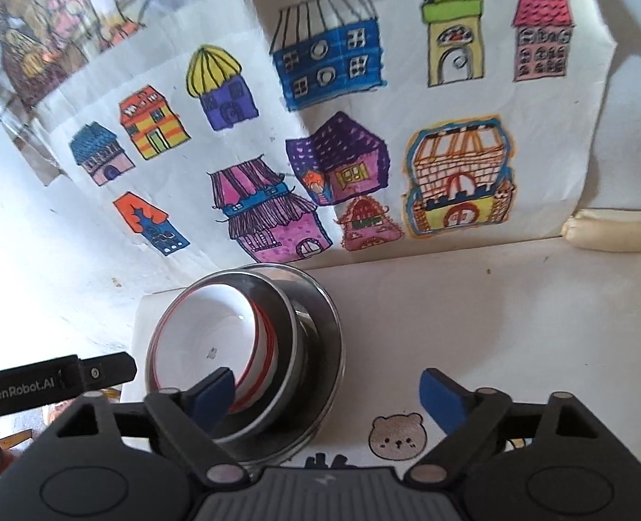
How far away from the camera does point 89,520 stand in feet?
0.11

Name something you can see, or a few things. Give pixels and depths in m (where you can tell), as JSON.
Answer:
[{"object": "cream cushion roll", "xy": [622, 233], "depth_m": 0.199}, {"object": "dark steel bowl", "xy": [293, 339], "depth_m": 0.204}, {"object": "white bowl", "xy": [211, 334]}, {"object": "white table", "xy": [463, 316], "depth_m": 0.235}, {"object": "steel plate", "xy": [329, 353], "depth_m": 0.222}]

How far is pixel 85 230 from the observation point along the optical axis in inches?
10.76

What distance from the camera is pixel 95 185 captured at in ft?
0.74

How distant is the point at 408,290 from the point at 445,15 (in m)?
0.20

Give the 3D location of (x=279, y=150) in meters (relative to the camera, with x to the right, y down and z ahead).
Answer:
(-0.025, -0.069, 0.208)

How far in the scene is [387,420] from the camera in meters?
0.21

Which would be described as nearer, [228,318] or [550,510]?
[550,510]

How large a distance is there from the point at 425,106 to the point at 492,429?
0.17m

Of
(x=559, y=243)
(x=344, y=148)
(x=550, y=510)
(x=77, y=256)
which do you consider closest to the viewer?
(x=550, y=510)

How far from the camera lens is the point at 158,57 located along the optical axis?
5.92 inches

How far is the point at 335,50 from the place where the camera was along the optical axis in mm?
153

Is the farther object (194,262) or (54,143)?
(194,262)

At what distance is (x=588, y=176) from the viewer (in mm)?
197

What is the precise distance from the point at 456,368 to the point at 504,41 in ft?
0.68

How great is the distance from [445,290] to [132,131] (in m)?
0.25

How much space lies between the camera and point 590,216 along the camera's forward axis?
0.21 meters

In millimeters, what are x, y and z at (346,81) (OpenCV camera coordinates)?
(13, -97, 168)
